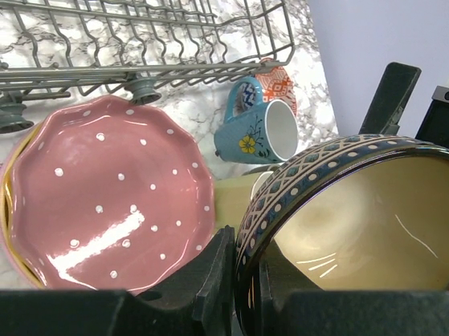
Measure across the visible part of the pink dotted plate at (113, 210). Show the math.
True size ≈ 18.9 cm
Edges: (13, 190), (212, 198)
Size in pixels = √((212 − 13)² + (198 − 190)²) = 199 px
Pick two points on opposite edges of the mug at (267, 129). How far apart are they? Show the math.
True size ≈ 10.9 cm
Edges: (226, 114), (297, 141)
Size in pixels = √((297 − 226)² + (141 − 114)²) = 76 px
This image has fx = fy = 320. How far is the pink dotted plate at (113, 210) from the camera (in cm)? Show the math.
Depth = focal length × true size / size in pixels = 320 × 18.9 / 199 = 30.4 cm
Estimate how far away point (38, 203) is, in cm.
23.6
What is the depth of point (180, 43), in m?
0.407
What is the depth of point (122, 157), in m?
0.294
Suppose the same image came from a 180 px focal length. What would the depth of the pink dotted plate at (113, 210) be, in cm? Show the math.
Depth = focal length × true size / size in pixels = 180 × 18.9 / 199 = 17.1 cm
